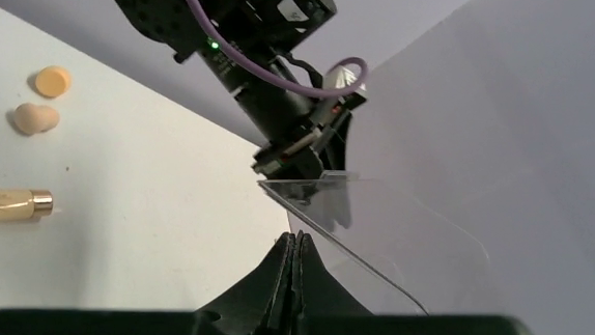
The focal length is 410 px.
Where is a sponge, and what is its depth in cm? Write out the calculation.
Position in the image: (34, 117)
Endpoints: (31, 102), (38, 132)
Span in pixels = sqrt((38 - 31)**2 + (132 - 102)**2) = 31 px
Actual span ~ 4.0 cm
Distance = focal length * actual span / span in pixels = 410 * 4.0 / 31 = 52.9 cm
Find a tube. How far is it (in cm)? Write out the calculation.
Position in the image: (18, 204)
Endpoints: (17, 189), (17, 220)
Span in pixels = 220 - 189 = 31 px
Actual span ~ 3.6 cm
Distance = focal length * actual span / span in pixels = 410 * 3.6 / 31 = 47.6 cm
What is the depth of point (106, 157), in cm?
63.0
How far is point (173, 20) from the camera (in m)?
0.31
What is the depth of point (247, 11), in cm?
32.2
